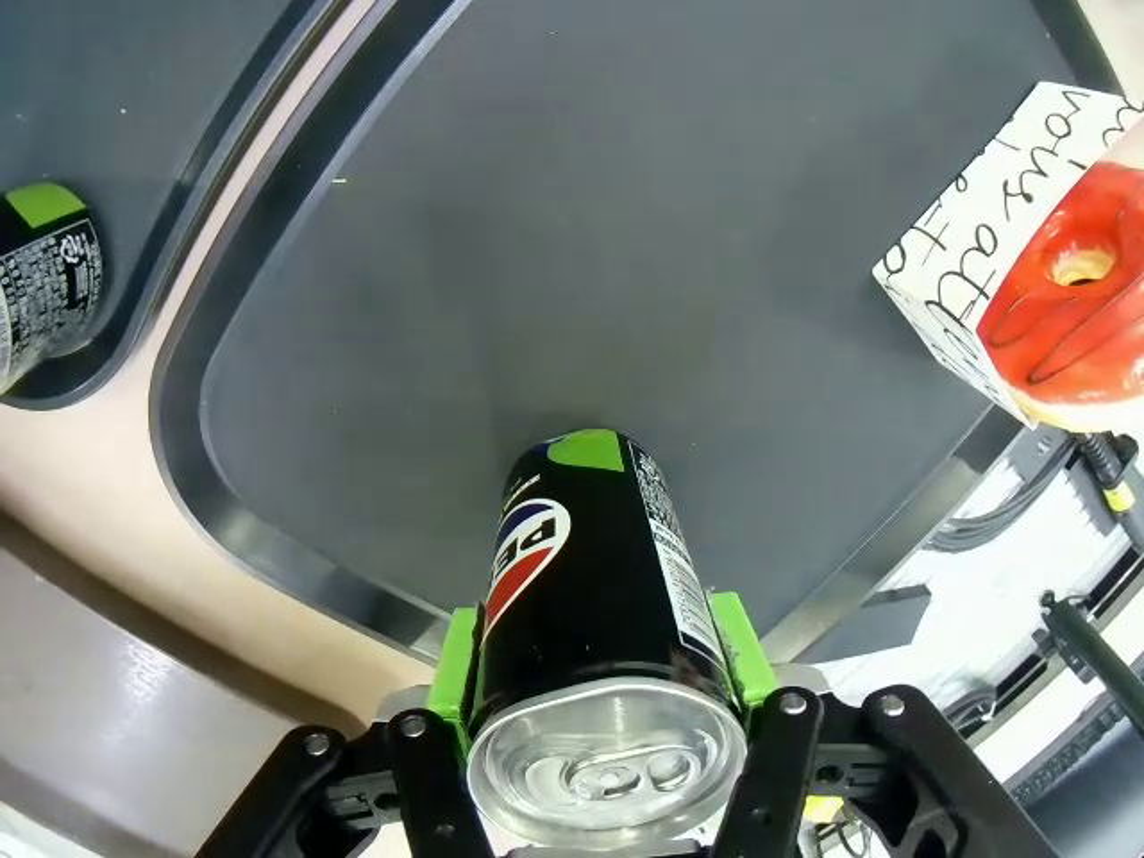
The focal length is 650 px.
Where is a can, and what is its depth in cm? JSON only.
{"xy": [610, 746], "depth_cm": 9.7}
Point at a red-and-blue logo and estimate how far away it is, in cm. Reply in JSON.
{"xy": [533, 531], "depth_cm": 14.3}
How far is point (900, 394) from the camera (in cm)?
21.4
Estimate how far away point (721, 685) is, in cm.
10.2
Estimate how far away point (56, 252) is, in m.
0.13
